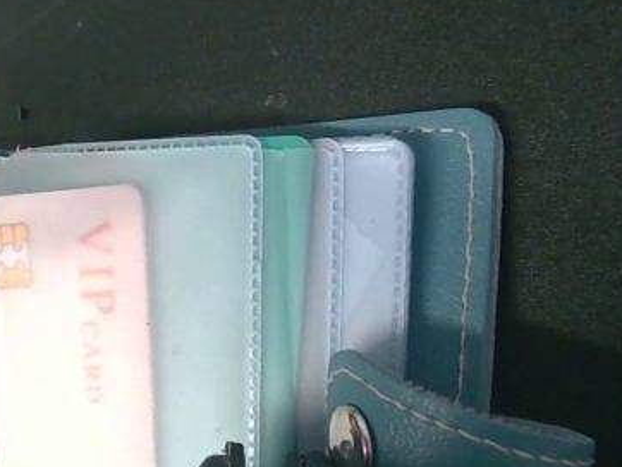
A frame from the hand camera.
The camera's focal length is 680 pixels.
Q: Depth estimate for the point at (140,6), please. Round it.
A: 5 inches
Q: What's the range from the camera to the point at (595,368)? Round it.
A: 3 inches
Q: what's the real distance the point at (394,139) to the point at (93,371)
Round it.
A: 2 inches
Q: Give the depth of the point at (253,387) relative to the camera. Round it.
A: 4 inches
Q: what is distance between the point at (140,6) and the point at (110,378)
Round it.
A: 3 inches
